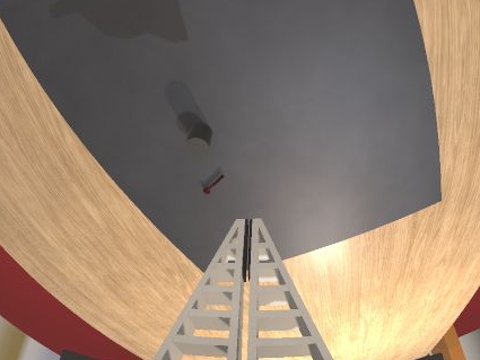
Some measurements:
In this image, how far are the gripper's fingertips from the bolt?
About 15.1cm

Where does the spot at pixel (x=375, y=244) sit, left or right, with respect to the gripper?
Right

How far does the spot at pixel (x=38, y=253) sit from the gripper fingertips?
About 44.3cm

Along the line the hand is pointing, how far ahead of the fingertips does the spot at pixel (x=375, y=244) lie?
About 13.1cm

